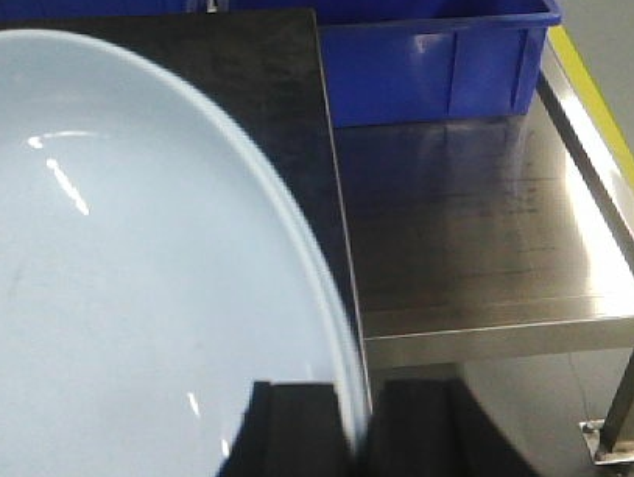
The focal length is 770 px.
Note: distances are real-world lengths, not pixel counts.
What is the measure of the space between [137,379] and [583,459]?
44.05 inches

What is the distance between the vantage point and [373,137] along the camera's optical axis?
116.1 centimetres

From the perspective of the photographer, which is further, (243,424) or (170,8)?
(170,8)

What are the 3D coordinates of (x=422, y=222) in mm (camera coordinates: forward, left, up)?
(1014, -140, 21)

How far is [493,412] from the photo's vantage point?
1.234m

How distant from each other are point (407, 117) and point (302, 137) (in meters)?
0.744

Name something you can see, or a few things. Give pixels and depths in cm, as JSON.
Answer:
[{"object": "low steel rack", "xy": [511, 237], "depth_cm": 98.2}]

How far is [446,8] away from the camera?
53.87 inches

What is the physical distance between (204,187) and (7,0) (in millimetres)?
1114

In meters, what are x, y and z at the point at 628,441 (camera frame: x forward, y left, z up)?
(1.057, -0.426, -0.278)

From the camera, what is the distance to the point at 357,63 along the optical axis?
3.595 feet

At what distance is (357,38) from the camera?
3.491ft

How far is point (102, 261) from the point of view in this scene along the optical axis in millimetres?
183

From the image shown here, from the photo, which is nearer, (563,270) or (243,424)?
(243,424)

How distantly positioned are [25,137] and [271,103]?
1.011 ft

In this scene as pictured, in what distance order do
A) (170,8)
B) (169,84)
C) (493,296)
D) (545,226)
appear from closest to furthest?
(169,84) < (493,296) < (545,226) < (170,8)

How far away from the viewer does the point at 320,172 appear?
43.2cm

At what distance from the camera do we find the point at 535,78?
3.766 ft
